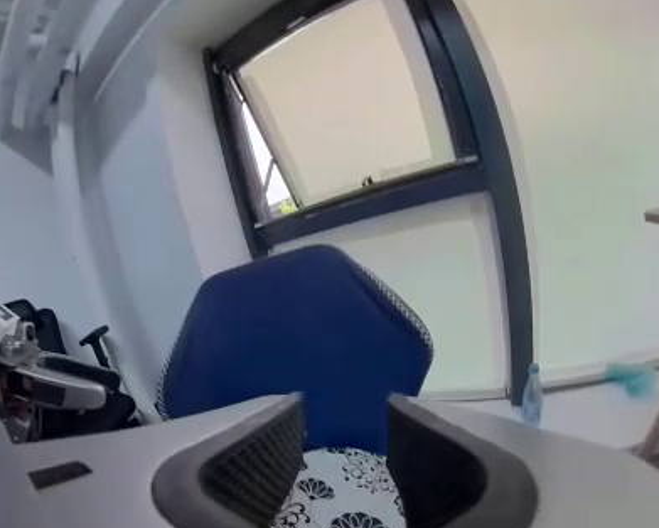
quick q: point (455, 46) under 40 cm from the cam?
no
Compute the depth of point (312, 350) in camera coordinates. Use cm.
Roughly 39.6 cm from the viewpoint.
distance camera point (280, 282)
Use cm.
Around 42.4 cm.
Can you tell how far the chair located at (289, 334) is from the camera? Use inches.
Somewhere near 15.9 in.
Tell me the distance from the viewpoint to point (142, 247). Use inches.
Around 36.1 in.
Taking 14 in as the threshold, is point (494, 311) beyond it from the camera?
yes
